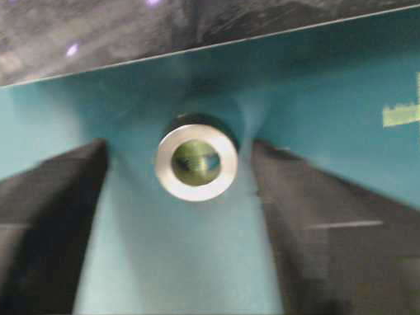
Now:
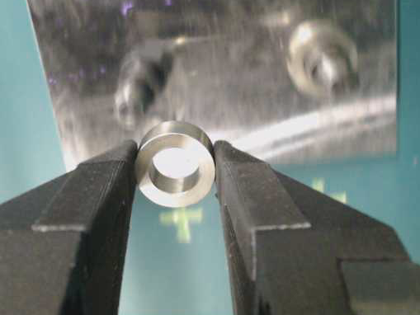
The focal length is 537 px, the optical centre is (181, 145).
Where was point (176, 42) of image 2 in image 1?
out of view
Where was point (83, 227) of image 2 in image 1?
on the gripper
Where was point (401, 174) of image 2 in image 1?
out of view
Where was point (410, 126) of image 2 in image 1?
out of view
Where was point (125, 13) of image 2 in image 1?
out of view
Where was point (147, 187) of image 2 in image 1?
moved
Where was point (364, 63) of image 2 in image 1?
out of view
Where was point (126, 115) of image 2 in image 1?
moved
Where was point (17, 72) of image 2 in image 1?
out of view
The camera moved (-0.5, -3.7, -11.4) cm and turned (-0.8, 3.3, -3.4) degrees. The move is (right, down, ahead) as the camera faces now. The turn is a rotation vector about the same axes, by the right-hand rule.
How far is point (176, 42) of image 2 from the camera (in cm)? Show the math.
Match in image 1: out of view, so can't triangulate
Depth ~ 22.4 cm
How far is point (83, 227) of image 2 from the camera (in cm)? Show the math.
Match in image 1: it moves with the camera, so can't triangulate
Depth ~ 9.8 cm
